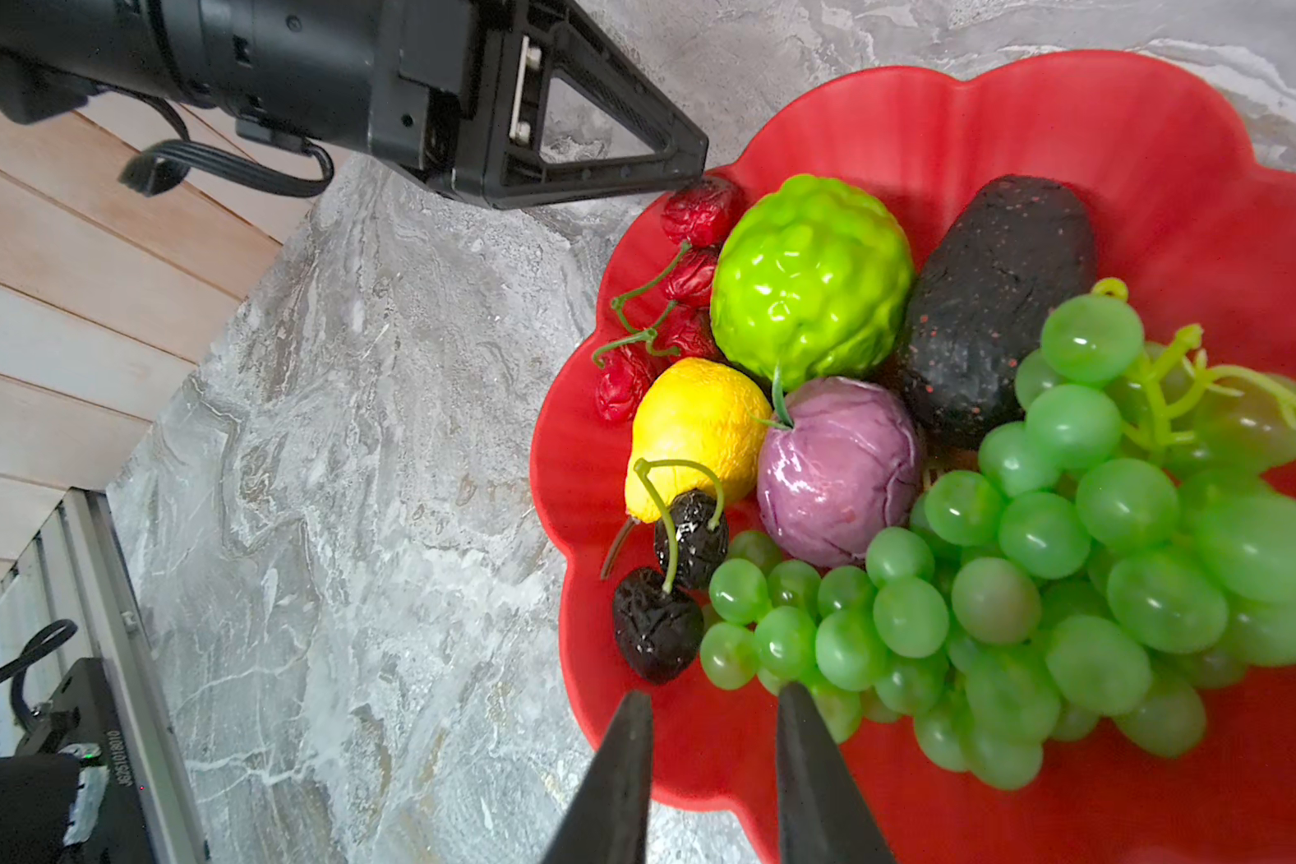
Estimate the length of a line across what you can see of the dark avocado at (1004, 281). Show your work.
Physical span ~ 8.4 cm
Edge pixels: (921, 431), (1059, 184)
Span in pixels = sqrt((1059 - 921)**2 + (431 - 184)**2) = 283 px
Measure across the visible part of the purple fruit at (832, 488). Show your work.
Physical span ~ 5.4 cm
Edge pixels: (803, 559), (875, 385)
Span in pixels = sqrt((875 - 803)**2 + (559 - 385)**2) = 188 px
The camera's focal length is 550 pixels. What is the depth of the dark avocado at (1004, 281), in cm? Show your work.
Distance = focal length * physical span / span in pixels = 550 * 8.4 / 283 = 16.3 cm
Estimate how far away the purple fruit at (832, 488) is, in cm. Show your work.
Distance = focal length * physical span / span in pixels = 550 * 5.4 / 188 = 15.8 cm
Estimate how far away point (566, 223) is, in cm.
34.4
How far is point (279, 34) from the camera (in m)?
0.15
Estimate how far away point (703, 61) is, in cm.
34.7
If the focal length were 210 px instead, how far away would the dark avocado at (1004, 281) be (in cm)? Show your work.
Distance = focal length * physical span / span in pixels = 210 * 8.4 / 283 = 6.2 cm
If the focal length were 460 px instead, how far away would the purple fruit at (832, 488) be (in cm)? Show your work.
Distance = focal length * physical span / span in pixels = 460 * 5.4 / 188 = 13.2 cm
